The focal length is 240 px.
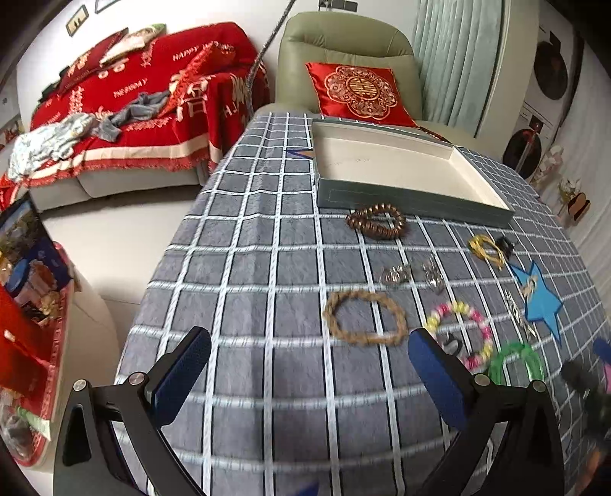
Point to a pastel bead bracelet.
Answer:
(461, 332)

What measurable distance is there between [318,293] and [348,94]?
2.954 feet

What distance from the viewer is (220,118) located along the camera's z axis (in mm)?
701

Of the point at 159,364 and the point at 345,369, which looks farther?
the point at 345,369

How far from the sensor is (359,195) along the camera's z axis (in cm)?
22.5

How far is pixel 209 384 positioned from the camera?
12.8 centimetres

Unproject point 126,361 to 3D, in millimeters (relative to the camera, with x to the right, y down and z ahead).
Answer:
(-132, 73, 122)

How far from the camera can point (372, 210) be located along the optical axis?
22.5 centimetres

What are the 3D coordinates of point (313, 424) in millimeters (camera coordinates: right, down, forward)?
(3, 98, 117)

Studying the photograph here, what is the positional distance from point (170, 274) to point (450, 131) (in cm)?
112.7

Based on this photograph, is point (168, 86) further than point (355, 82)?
Yes

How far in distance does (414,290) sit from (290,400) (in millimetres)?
131

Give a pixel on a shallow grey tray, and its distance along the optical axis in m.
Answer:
[413,200], 0.228 m

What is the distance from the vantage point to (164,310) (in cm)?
15.5

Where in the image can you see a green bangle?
[516, 359]

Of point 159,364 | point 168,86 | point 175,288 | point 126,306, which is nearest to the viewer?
point 159,364

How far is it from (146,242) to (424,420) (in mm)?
1152

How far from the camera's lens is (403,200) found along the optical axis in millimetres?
229

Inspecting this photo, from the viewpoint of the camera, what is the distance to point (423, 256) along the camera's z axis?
209mm

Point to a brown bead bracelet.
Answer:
[376, 221]

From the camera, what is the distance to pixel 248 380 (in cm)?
13.3

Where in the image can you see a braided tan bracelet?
[365, 318]
